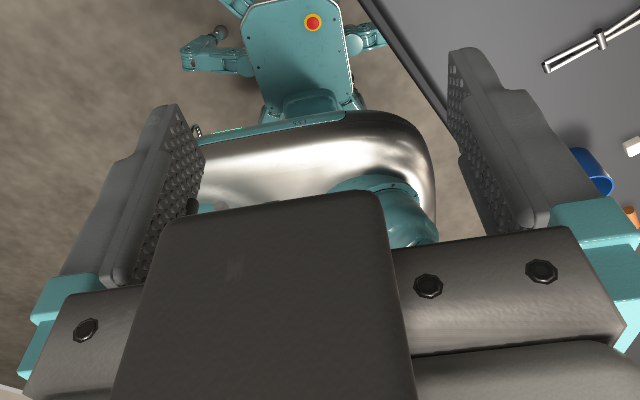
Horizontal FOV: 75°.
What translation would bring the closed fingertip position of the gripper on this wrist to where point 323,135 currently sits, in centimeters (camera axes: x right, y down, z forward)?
(0.7, -5.9, 44.5)

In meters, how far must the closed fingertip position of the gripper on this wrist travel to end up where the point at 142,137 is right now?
0.060

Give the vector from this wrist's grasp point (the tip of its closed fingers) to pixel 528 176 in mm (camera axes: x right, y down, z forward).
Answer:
(49, 28, -60)

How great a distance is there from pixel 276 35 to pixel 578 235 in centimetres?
118.9

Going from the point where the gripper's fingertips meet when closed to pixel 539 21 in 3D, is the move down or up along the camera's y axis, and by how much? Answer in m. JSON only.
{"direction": "up", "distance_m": 0.207}

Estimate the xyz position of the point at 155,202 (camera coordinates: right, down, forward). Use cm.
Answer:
(-4.6, 0.1, 11.8)

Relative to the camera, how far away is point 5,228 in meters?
2.087

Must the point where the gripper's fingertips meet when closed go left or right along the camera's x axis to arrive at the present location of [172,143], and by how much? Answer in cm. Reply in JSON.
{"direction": "left", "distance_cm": 4.8}

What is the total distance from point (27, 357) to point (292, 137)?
21.10 inches

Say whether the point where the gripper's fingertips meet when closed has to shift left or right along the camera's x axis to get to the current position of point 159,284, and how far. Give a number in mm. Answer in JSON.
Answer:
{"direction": "left", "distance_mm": 18}

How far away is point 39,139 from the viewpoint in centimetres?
171.1

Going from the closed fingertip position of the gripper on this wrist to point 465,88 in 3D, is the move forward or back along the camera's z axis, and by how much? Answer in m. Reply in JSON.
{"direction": "back", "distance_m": 0.029}

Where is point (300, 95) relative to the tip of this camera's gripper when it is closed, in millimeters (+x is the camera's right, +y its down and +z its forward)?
(-57, -284, 1118)

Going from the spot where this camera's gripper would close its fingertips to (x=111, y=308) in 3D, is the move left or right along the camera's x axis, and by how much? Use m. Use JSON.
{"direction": "left", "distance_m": 0.037}

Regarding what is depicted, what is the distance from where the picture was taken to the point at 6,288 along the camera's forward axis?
2.456 m

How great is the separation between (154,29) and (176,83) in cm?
20.3

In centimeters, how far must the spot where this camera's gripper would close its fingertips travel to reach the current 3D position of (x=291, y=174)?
47.0

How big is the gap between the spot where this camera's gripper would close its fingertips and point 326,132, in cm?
45.1

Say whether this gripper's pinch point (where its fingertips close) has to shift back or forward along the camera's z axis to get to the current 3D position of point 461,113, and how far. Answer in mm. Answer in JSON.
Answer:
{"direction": "back", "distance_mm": 20}

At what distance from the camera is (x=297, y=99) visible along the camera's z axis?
4.168 feet
